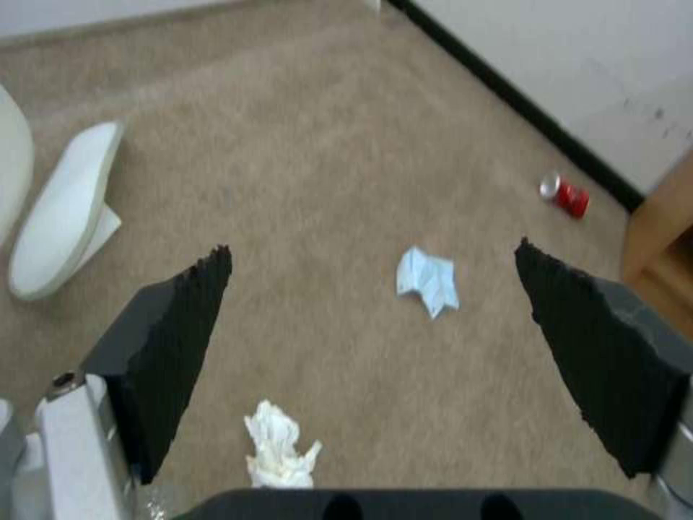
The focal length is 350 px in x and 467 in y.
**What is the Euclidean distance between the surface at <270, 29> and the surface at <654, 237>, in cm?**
Somewhere around 101.5 cm.

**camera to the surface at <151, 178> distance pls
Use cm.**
The camera is 57.1 cm from the surface at <151, 178>.

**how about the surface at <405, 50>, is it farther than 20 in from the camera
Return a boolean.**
true

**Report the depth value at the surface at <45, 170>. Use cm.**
The depth is 52.0 cm.

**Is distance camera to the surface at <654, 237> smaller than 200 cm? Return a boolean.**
true

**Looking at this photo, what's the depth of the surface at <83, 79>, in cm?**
62.9 cm or so.

